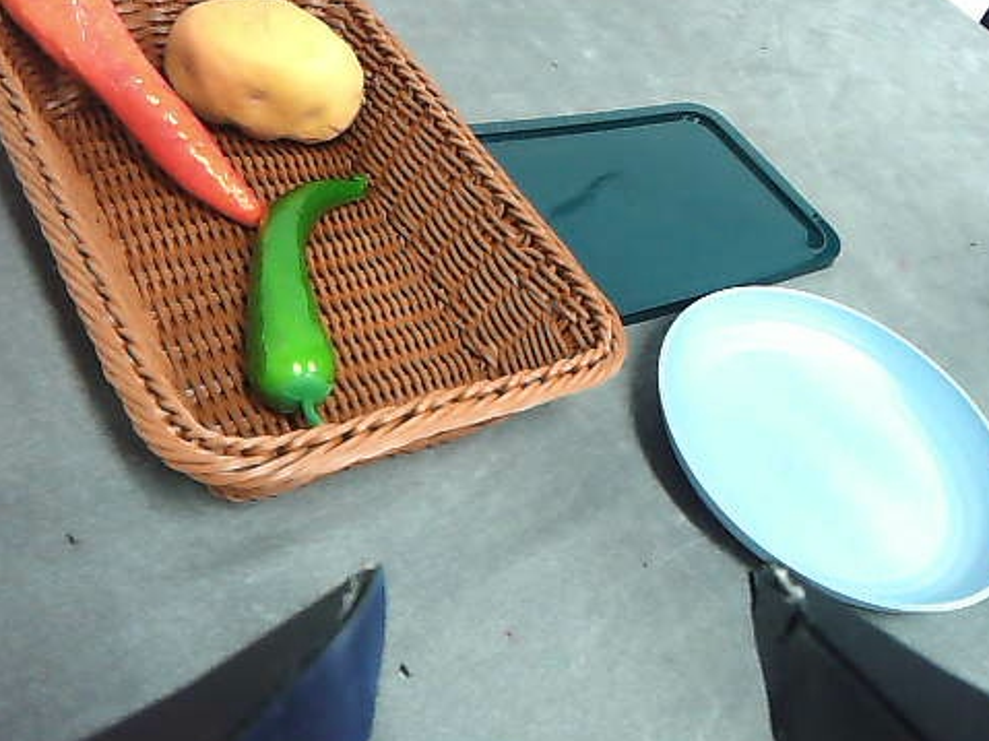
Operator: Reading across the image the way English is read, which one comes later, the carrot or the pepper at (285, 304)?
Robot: the pepper
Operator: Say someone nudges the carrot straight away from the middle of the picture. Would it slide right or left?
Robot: left
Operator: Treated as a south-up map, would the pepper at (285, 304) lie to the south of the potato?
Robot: no
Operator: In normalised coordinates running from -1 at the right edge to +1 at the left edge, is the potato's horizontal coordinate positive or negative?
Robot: positive
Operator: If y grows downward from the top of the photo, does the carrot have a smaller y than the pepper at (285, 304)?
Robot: yes
